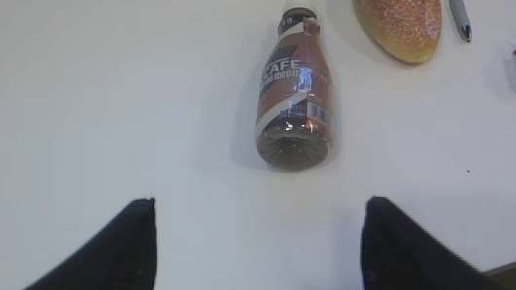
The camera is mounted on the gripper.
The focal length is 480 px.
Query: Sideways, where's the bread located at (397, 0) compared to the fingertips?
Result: 119 millimeters to the right
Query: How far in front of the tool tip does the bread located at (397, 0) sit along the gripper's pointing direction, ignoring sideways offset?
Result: 306 millimeters
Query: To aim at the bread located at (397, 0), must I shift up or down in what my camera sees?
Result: Up
